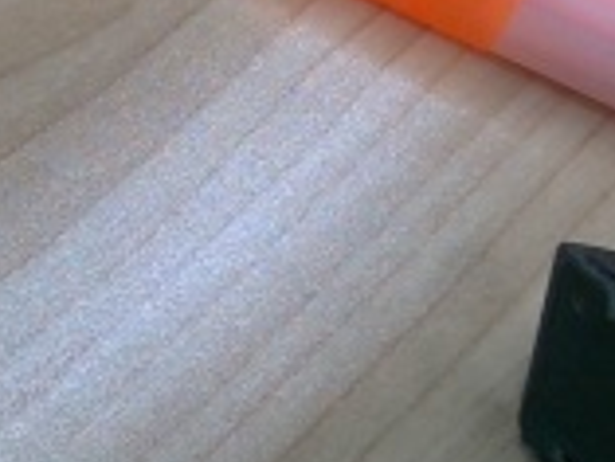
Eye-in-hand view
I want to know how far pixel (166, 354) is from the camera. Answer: 0.100 m
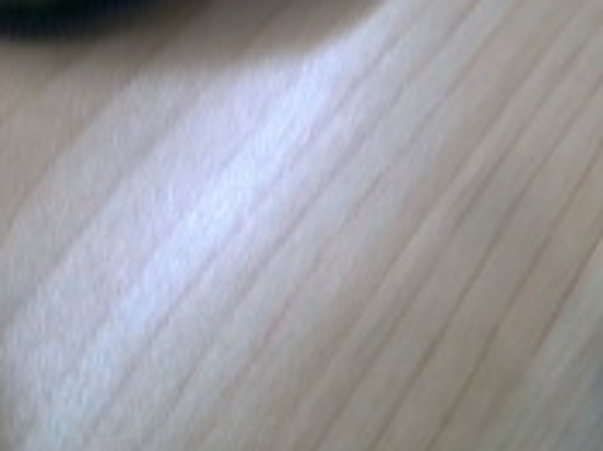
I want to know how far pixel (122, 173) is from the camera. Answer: 0.116 m
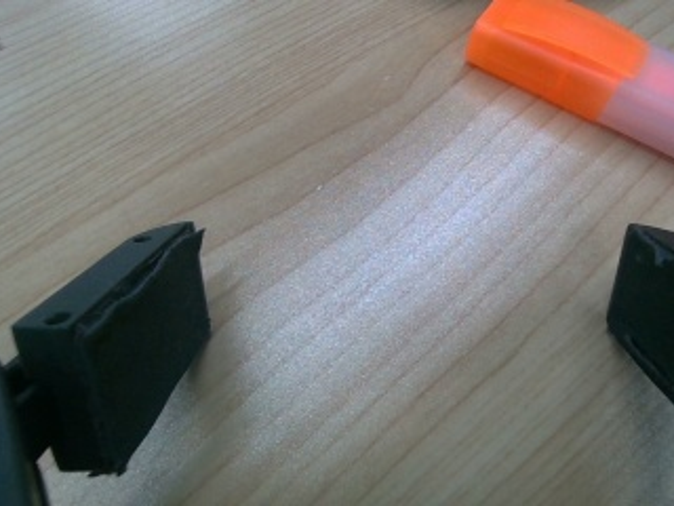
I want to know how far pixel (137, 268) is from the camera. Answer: 0.073 m
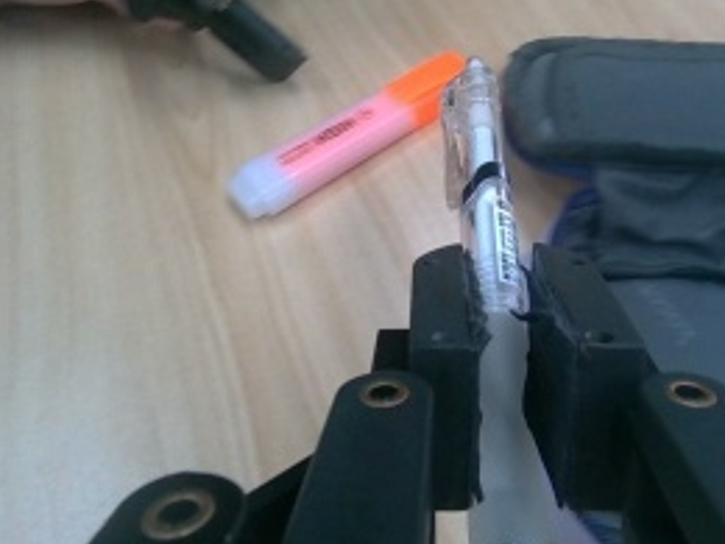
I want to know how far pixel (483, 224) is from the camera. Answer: 0.096 m
